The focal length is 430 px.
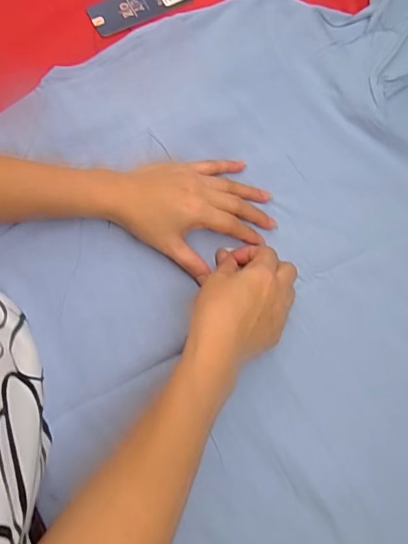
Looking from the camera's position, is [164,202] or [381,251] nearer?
[164,202]

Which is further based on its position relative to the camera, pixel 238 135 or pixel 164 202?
pixel 238 135

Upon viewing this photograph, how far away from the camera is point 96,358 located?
1.351ft

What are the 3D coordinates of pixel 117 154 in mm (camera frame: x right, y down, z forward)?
(-91, -124, 428)

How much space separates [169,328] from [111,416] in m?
0.09

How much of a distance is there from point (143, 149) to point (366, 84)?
248 millimetres

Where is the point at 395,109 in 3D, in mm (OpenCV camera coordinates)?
(203, -177, 461)

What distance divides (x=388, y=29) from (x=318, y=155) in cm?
16.4

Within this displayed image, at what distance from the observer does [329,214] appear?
45.9 centimetres

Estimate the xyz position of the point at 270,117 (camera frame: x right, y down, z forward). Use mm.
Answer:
(70, -167, 446)

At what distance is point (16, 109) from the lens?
414 millimetres

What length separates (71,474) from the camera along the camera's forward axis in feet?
1.31

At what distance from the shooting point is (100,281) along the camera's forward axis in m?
0.41

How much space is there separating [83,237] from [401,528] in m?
0.37

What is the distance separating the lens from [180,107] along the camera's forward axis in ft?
1.42

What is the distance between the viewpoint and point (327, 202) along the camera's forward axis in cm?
46.0

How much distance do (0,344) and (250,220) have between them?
0.25 meters

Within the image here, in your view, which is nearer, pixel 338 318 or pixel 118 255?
pixel 118 255

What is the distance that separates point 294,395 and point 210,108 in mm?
291

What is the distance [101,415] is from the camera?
0.41 metres

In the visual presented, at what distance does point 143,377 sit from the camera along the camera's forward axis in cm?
41.5
